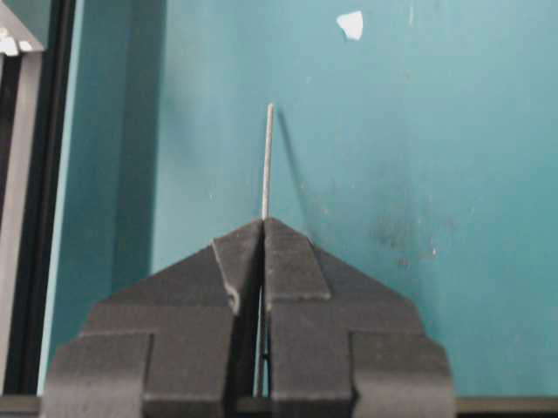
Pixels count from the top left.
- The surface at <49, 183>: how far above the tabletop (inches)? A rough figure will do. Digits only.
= 1
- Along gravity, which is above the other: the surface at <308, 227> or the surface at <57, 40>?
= surface at <57, 40>
